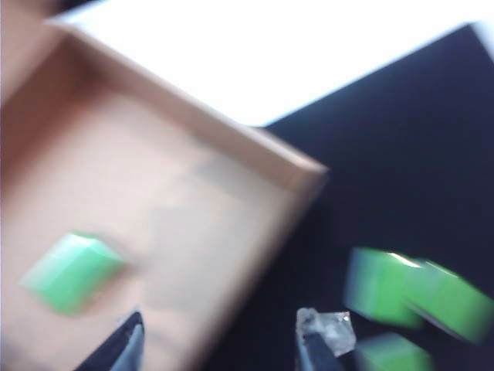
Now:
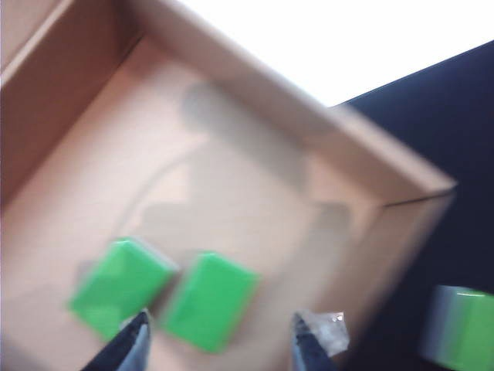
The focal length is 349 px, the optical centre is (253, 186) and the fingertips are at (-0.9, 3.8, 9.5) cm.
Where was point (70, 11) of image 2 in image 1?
[40, 65]
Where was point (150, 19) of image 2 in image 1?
[99, 67]
